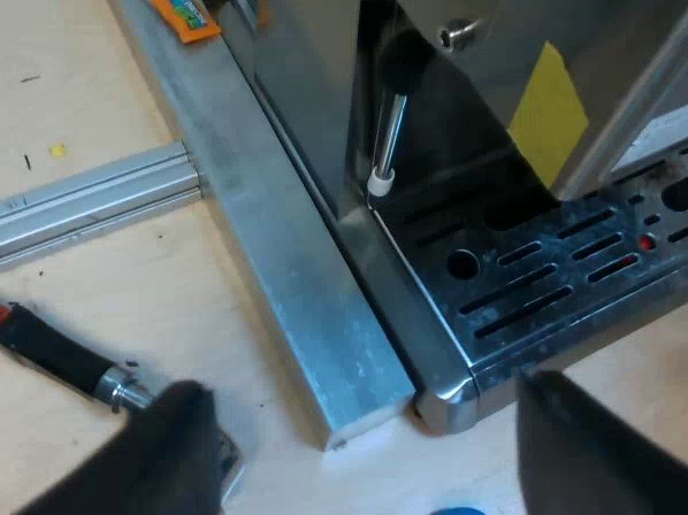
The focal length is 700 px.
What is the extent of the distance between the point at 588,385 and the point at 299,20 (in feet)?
0.908

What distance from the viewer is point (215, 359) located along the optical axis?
1.391ft

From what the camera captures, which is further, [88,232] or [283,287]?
[88,232]

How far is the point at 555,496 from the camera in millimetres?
102

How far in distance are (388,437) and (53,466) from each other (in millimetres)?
189

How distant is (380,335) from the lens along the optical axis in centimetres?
38.3

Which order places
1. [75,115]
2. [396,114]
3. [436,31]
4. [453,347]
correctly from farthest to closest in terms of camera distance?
[75,115] > [453,347] > [396,114] > [436,31]

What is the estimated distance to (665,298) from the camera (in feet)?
1.353

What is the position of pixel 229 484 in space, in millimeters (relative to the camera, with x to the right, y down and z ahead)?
(-61, 121, 370)

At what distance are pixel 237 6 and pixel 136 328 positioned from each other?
21.8 centimetres

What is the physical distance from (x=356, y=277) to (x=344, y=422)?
0.285 feet

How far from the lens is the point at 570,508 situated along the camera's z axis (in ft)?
0.319

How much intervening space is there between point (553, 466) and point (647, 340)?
388 millimetres

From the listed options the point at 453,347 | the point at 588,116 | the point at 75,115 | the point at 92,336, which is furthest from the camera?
the point at 75,115

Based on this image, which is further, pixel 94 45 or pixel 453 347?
pixel 94 45

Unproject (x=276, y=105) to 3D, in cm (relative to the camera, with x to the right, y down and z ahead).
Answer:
(-4.2, -9.6, 44.4)

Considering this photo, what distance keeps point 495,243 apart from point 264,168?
0.479 feet

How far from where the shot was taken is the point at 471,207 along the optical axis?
1.379ft

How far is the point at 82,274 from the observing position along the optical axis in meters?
0.442

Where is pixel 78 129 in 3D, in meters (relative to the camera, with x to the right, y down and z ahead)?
(-0.184, -0.089, 0.491)

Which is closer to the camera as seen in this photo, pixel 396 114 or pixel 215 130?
pixel 396 114

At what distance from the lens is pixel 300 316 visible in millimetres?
385

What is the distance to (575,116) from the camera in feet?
0.649
